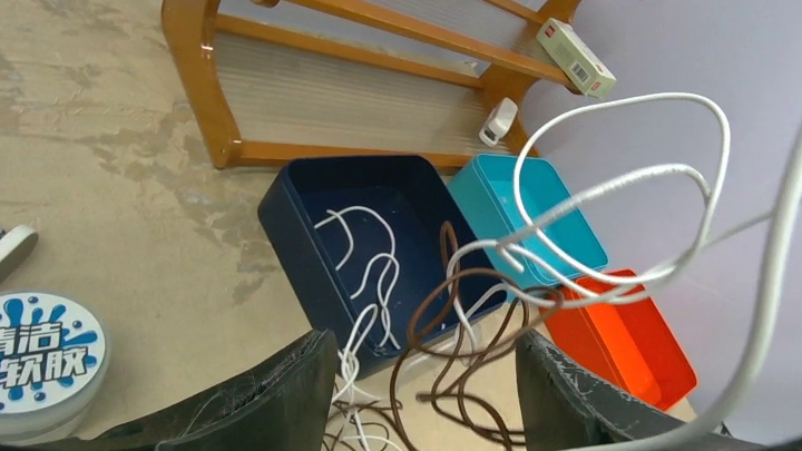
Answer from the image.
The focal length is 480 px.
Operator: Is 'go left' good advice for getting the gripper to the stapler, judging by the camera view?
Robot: Yes
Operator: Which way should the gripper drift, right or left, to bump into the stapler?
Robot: Left
